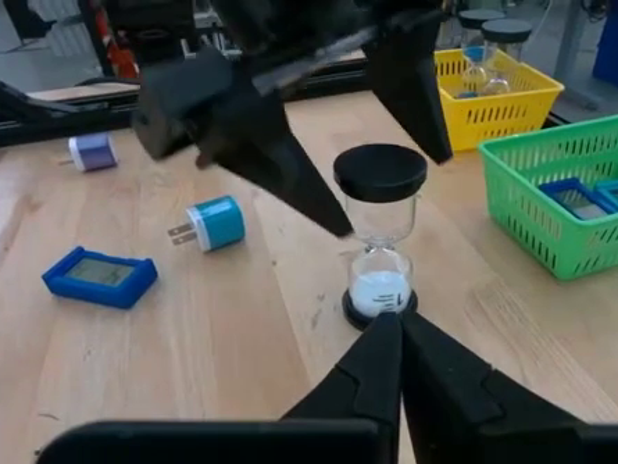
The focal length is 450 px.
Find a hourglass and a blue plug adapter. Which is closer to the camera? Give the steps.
Hourglass: at (381, 238), depth: about 23.1 cm
Blue plug adapter: at (214, 221), depth: about 31.9 cm
Compare the depths: 23.1 < 31.9
Closer: hourglass
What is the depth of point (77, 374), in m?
0.250
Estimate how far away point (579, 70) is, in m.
2.946
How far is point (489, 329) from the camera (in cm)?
26.5
